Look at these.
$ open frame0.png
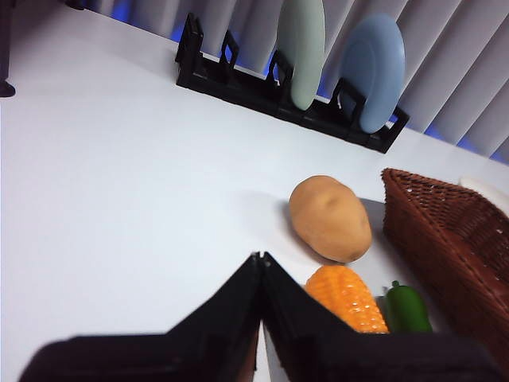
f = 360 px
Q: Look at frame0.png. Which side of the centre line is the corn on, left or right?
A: Right
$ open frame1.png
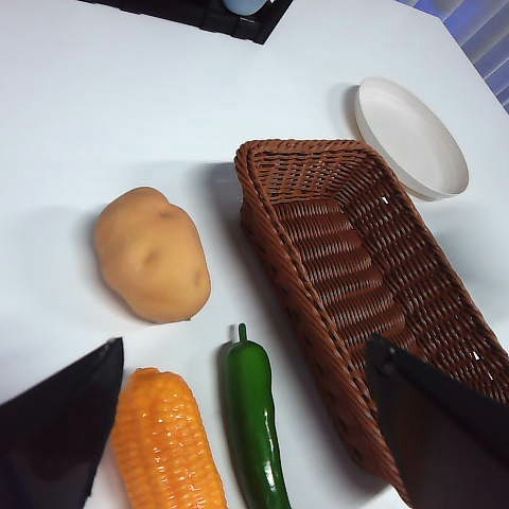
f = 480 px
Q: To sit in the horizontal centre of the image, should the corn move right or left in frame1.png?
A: Right
